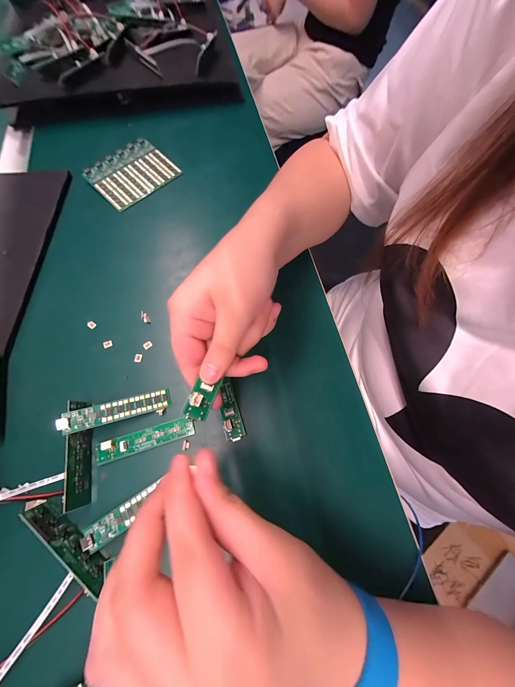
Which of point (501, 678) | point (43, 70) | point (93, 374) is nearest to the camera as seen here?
point (501, 678)

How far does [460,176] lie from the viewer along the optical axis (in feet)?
0.526

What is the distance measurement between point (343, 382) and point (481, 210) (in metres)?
0.173

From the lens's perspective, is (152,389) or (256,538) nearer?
(256,538)

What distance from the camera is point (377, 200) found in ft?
0.866

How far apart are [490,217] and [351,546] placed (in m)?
0.240

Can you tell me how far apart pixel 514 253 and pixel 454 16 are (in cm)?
15.8

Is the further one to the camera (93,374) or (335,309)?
(335,309)

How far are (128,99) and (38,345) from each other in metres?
0.387

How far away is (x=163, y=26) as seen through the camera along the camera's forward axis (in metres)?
0.394

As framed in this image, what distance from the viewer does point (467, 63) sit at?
0.507ft

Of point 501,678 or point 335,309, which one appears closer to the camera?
point 501,678

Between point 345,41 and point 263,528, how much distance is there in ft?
3.402

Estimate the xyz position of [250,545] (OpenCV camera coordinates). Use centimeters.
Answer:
(-0.3, 8.8, 10.8)

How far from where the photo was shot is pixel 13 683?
0.159 metres

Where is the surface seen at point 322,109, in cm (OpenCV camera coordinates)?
(20.0, -71.4, 74.7)

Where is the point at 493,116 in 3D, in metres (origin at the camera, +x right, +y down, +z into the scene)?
(0.135, -0.129, 0.140)

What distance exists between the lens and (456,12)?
0.154m

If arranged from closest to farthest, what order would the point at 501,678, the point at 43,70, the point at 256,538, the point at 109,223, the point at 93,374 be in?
the point at 256,538 → the point at 501,678 → the point at 93,374 → the point at 109,223 → the point at 43,70

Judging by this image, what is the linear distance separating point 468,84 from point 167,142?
354 mm

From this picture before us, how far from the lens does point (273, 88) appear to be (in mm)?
716

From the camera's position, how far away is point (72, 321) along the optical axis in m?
0.259

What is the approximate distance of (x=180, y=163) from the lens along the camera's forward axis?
34.3cm
